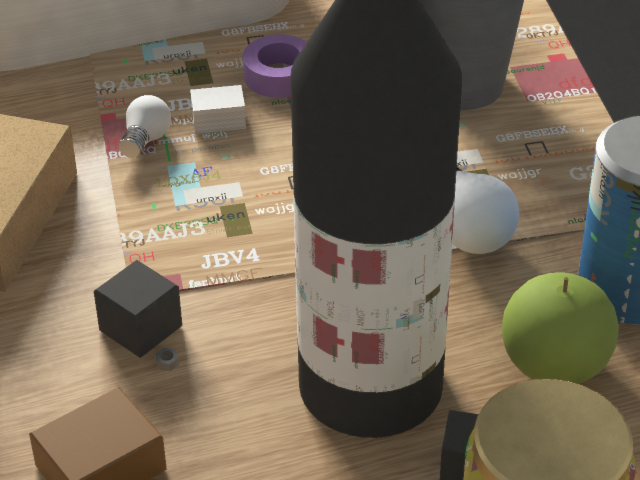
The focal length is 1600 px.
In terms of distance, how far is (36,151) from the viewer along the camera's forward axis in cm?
107.4

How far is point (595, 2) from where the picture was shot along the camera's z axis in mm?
2855

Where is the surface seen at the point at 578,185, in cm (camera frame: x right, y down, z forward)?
(17.9, -3.8, 110.7)

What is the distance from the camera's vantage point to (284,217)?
108.6 centimetres

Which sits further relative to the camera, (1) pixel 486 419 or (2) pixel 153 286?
(2) pixel 153 286

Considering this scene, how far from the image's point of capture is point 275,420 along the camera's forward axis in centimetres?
95.3

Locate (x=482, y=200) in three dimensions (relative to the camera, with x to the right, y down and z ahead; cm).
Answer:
(10.4, -2.5, 102.2)

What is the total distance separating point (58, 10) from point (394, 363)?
44.7 cm

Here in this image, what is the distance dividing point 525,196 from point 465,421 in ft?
0.78

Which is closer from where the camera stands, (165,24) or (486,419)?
(486,419)

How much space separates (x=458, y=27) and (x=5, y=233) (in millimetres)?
343

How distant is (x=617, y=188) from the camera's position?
93.9cm

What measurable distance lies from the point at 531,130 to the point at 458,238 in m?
0.16

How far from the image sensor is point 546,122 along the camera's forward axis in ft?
3.80

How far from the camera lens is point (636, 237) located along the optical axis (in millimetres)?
955

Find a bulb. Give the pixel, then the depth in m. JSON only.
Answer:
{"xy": [483, 213], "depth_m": 1.021}

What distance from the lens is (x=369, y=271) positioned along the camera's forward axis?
0.85 metres

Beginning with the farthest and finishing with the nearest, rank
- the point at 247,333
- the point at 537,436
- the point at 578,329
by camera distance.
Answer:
1. the point at 247,333
2. the point at 578,329
3. the point at 537,436
